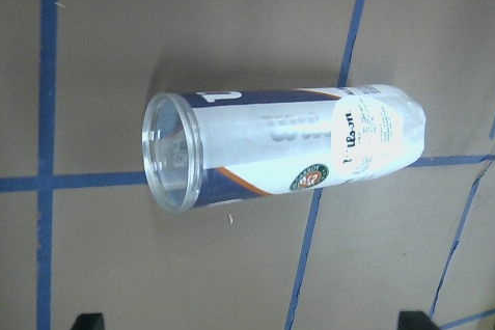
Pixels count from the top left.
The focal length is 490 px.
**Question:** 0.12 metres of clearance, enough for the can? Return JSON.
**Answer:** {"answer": true}

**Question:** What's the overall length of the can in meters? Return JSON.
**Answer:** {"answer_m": 0.219}

